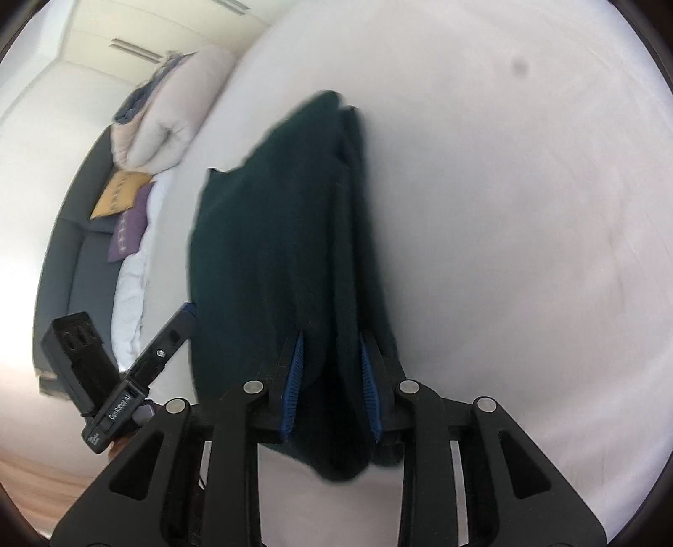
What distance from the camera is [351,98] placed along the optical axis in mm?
230

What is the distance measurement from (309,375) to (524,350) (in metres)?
0.11

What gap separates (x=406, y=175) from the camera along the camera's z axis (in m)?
0.17

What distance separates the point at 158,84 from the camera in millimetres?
886

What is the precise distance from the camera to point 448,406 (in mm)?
71

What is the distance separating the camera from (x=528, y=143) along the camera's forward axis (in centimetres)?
10.4

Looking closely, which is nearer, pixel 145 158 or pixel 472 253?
pixel 472 253

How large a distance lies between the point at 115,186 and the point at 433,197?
74.09 inches

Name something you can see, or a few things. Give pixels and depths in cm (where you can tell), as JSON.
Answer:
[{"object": "sheet", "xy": [525, 210], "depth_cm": 10.5}, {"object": "garment", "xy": [277, 235]}]

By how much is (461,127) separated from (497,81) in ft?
0.18

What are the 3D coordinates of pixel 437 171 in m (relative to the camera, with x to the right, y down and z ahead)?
(0.071, -0.066, 0.150)

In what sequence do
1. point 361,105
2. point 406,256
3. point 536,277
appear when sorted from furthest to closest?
point 361,105 > point 406,256 > point 536,277

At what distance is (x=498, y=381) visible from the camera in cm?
10.1

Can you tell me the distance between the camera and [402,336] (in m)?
0.14

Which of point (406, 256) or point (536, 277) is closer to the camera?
point (536, 277)

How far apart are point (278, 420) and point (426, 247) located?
4.86 inches

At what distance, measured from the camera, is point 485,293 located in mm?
116

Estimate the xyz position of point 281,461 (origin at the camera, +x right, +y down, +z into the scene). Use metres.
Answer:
(-0.044, 0.172, 0.183)
